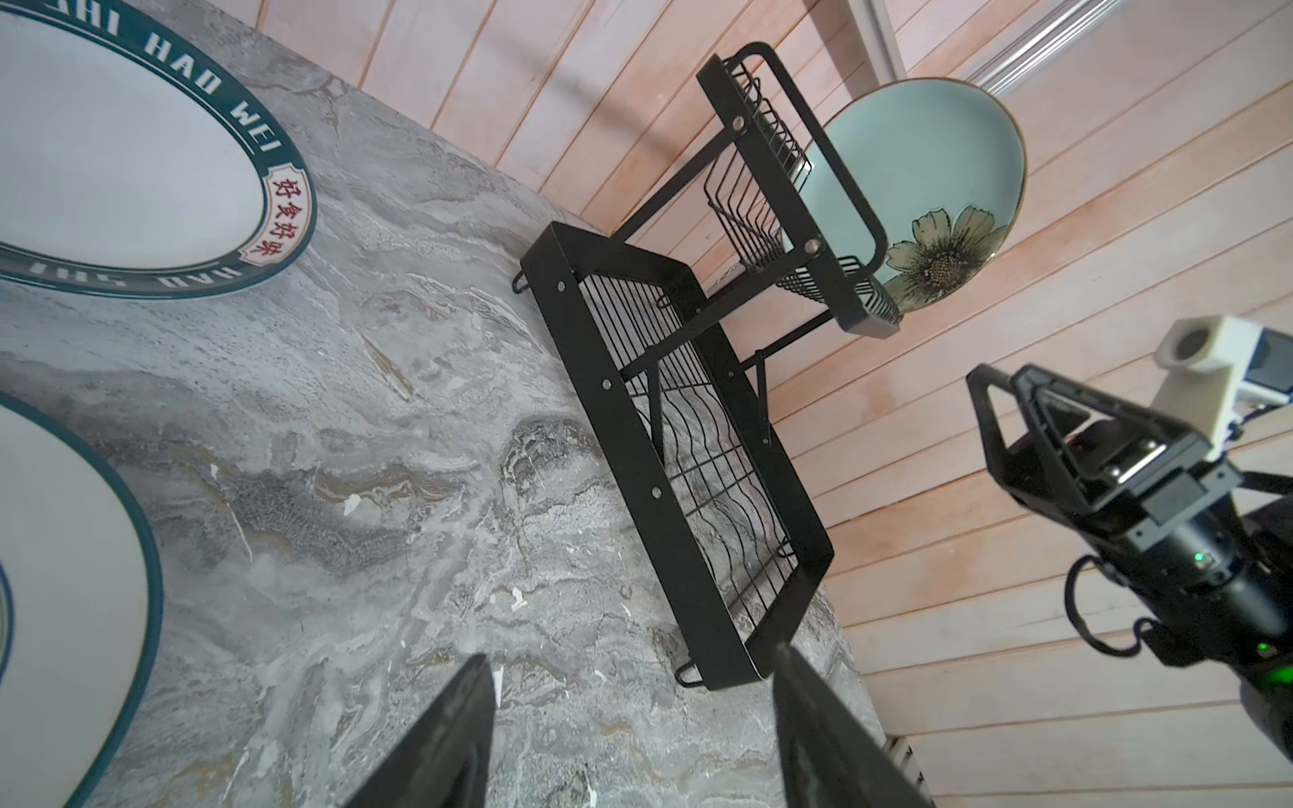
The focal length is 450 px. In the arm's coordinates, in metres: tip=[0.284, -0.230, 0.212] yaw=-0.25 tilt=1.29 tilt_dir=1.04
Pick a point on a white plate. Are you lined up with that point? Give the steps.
White plate: pixel (105, 610)
Going straight down, the gripper lands at: (321, 769)
Gap right in the image ≈ -0.097 m
Gap up in the image ≈ 0.042 m
Image right, in the arm's axes = (cos(yaw), sin(yaw)) = (cos(-0.25), sin(-0.25)) = (0.969, -0.247)
Image up, in the arm's axes = (-sin(yaw), cos(yaw)) = (0.247, 0.969)
Move = gap right × image right + gap up × image up = -0.097 × (0.969, -0.247) + 0.042 × (0.247, 0.969) = (-0.084, 0.065) m
New position = tip + move = (0.284, -0.230) + (-0.084, 0.065) = (0.200, -0.165) m
Length of the move = √((-0.084)² + 0.065²) = 0.106 m
Lined up (within 0.02 m)? 0.106 ≥ 0.02, so no
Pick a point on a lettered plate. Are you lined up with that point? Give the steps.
Lettered plate: pixel (159, 194)
Going straight down, the gripper lands at: (321, 769)
Gap right in the image ≈ -0.183 m
Gap up in the image ≈ 0.237 m
Image right, in the arm's axes = (cos(yaw), sin(yaw)) = (cos(-0.25), sin(-0.25)) = (0.969, -0.247)
Image up, in the arm's axes = (-sin(yaw), cos(yaw)) = (0.247, 0.969)
Move = gap right × image right + gap up × image up = -0.183 × (0.969, -0.247) + 0.237 × (0.247, 0.969) = (-0.119, 0.275) m
New position = tip + move = (0.284, -0.230) + (-0.119, 0.275) = (0.165, 0.045) m
Length of the move = √((-0.119)² + 0.275²) = 0.300 m
Lined up (within 0.02 m)? 0.300 ≥ 0.02, so no
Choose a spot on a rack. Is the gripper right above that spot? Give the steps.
Rack: pixel (716, 497)
Going straight down, the gripper lands at: (321, 769)
Gap right in the image ≈ 0.305 m
Gap up in the image ≈ 0.247 m
Image right, in the arm's axes = (cos(yaw), sin(yaw)) = (cos(-0.25), sin(-0.25)) = (0.969, -0.247)
Image up, in the arm's axes = (-sin(yaw), cos(yaw)) = (0.247, 0.969)
Move = gap right × image right + gap up × image up = 0.305 × (0.969, -0.247) + 0.247 × (0.247, 0.969) = (0.357, 0.164) m
New position = tip + move = (0.284, -0.230) + (0.357, 0.164) = (0.641, -0.066) m
Length of the move = √(0.357² + 0.164²) = 0.393 m
Lined up (within 0.02 m)? 0.393 ≥ 0.02, so no
